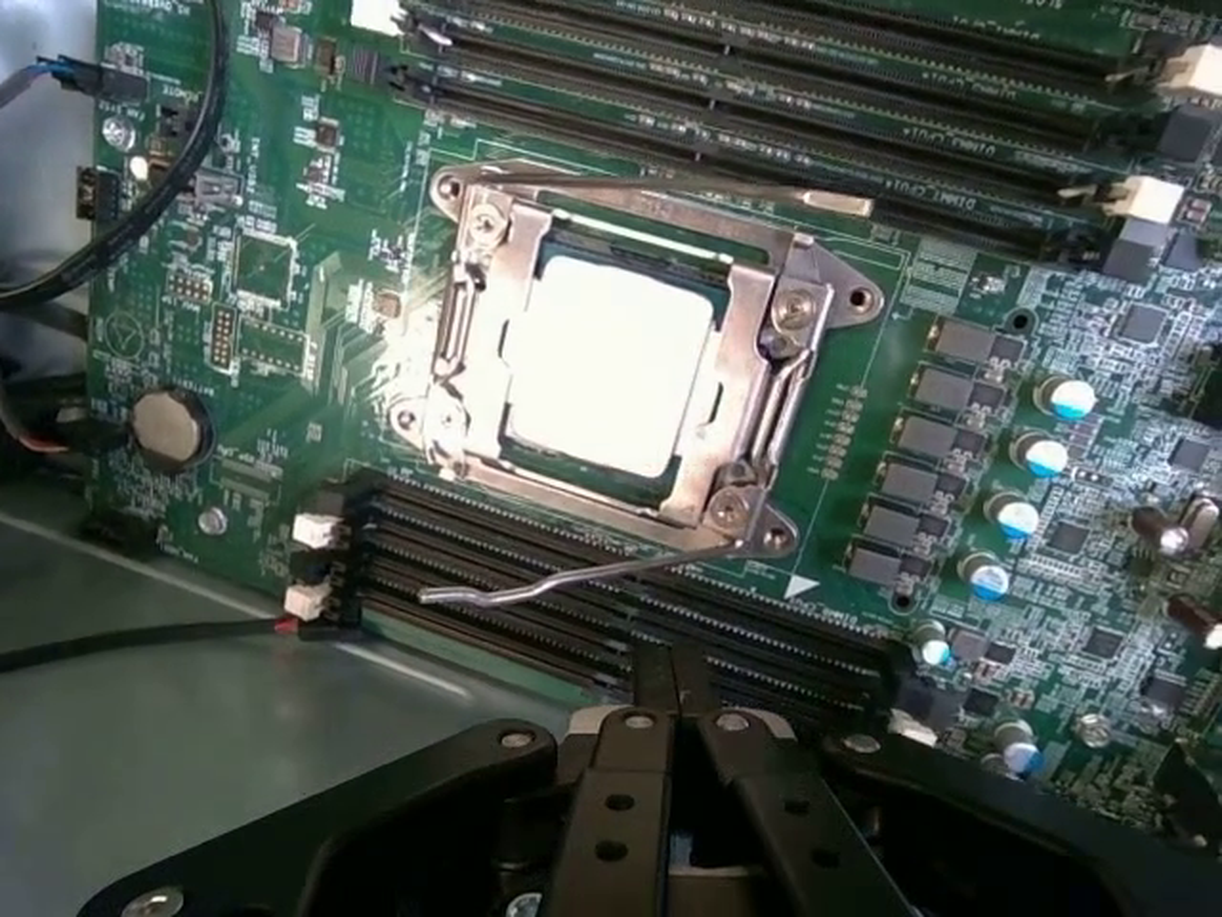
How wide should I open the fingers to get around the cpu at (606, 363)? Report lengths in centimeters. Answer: Somewhere near 4.1cm.
